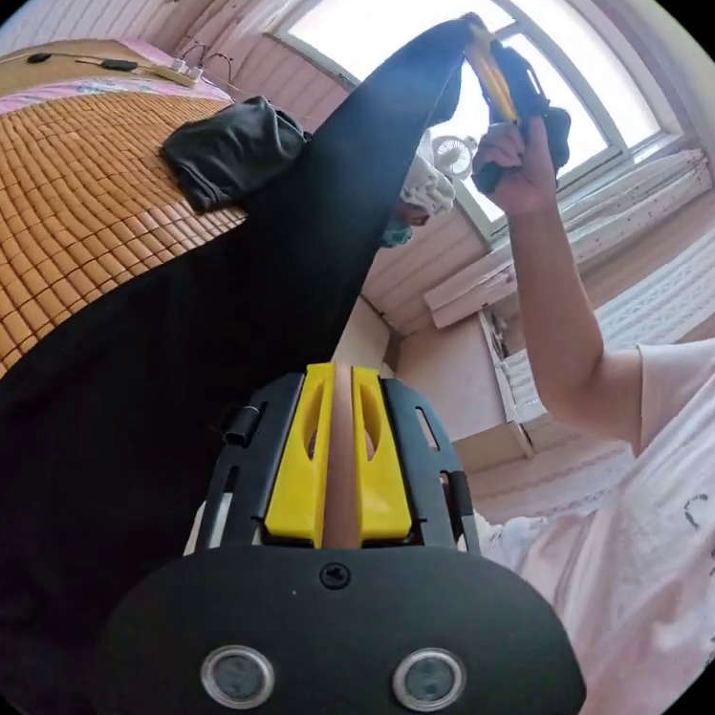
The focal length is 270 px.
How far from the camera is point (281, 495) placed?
0.216 feet

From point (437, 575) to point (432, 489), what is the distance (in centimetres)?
2.7

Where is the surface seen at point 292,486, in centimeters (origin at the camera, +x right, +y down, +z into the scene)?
(-1.8, 3.6, 6.9)

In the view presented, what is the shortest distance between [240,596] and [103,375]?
0.228m

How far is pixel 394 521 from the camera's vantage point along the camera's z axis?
2.43 inches

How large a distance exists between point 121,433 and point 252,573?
7.96 inches

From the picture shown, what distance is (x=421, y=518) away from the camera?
0.205 ft

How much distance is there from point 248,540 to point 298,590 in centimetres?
1.9

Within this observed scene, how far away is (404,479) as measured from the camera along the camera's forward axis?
0.073 meters

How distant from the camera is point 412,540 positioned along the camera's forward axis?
6.0 centimetres

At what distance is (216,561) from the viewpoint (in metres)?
0.043

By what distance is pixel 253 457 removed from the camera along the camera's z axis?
0.243 ft

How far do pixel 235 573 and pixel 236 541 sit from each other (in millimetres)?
12

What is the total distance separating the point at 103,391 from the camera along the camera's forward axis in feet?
0.517

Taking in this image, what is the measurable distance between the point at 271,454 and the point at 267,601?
0.043 meters

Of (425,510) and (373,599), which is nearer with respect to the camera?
(373,599)

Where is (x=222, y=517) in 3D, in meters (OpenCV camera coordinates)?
(-0.036, 0.043, 0.058)

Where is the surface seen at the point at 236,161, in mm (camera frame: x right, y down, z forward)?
(-239, -400, 427)

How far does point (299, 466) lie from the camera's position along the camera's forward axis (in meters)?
0.074
